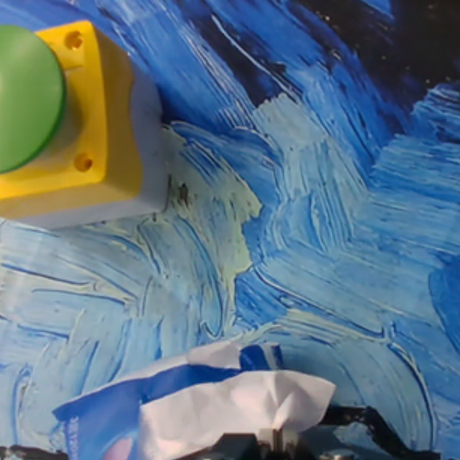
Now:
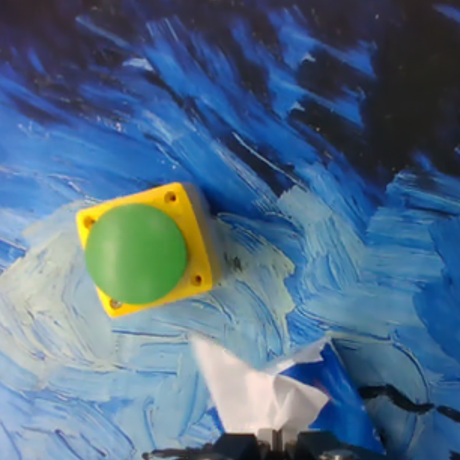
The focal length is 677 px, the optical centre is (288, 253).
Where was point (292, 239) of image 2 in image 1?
[264, 168]
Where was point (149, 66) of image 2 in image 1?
out of view
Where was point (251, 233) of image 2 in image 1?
[210, 153]
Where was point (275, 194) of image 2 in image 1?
[253, 103]
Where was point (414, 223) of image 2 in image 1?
[447, 162]
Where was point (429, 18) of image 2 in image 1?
out of view
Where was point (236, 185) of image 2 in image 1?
[203, 86]
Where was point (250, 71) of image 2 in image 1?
out of view
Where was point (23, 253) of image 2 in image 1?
out of view
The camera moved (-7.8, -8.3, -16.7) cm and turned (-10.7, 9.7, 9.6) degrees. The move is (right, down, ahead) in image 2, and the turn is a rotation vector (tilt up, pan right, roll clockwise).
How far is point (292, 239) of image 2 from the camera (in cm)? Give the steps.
Match in image 1: (264, 168)
Lens distortion: small
Corrected for the turn = (264, 168) rotated by (10.7, -9.7, -9.6) degrees = (118, 47)
Disparity in y = 47 - 239 = -192 px
Pixels from centre = 47 - 253 = -206 px
Depth = (focal length * move down - pixels from centre * move ahead) / disparity = (677 * (-8.3) - (-206) * (-16.7)) / (-192) = (-5619.1 - 3440.2) / (-192) = -9059.3 / (-192) = 47.2 cm
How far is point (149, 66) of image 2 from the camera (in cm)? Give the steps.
Match in image 1: out of view, so can't triangulate
Depth by eye: about 46.8 cm
